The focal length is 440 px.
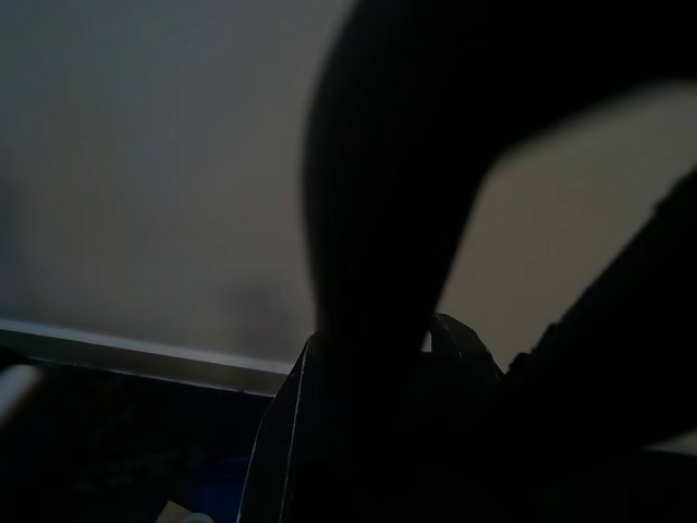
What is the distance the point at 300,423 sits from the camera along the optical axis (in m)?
0.070

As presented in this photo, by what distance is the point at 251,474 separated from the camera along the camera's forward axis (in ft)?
0.237

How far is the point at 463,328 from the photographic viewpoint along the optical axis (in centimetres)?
11.2

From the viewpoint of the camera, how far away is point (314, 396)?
0.074 m

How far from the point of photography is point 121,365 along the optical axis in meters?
0.774

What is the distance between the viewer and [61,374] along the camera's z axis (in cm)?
79.5

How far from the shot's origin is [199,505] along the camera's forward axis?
65.2 centimetres

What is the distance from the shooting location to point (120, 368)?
0.780 meters

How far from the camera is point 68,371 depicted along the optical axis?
79.6cm
